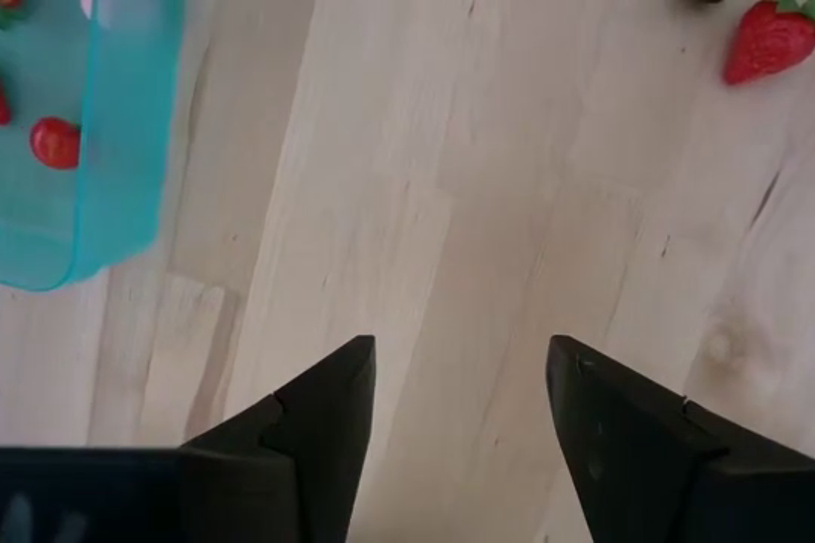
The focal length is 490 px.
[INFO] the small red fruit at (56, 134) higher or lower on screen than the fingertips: higher
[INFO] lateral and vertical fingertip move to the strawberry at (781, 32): 14.5 cm right / 8.3 cm up
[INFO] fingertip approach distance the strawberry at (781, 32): 13.2 cm
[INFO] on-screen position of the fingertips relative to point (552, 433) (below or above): above
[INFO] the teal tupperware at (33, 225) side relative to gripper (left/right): left
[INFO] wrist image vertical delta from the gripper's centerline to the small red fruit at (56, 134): 4.0 cm up
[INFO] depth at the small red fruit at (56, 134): 24.2 cm
